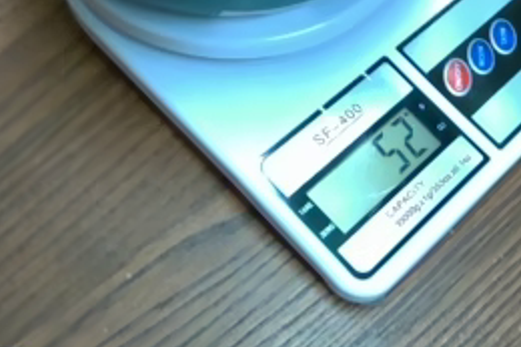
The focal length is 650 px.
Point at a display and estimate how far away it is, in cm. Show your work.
Pixel: (395, 149)
Edges: (353, 146), (392, 189)
Span in pixels = √((392 − 353)² + (189 − 146)²) = 58 px
Actual span ≈ 2.1 cm
Distance = focal length × actual span / span in pixels = 650 × 2.1 / 58 = 23.5 cm
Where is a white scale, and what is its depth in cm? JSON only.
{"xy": [367, 99], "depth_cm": 24.0}
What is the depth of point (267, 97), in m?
0.235
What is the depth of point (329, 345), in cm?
22.0
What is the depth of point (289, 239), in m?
0.221
